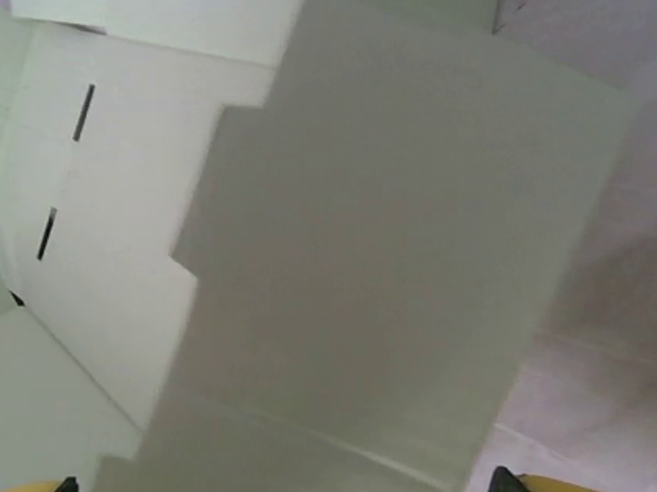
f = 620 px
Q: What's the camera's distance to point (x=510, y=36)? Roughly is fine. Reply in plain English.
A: 11 centimeters from the camera.
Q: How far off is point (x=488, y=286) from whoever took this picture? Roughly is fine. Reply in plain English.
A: The camera is 7 centimeters from point (x=488, y=286).
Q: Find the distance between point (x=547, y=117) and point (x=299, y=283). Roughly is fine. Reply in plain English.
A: About 3 centimeters.
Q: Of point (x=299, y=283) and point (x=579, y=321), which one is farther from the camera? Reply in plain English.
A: Probably point (x=579, y=321).
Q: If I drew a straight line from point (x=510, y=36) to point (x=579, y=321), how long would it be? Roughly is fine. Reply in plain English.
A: The distance is about 5 centimeters.
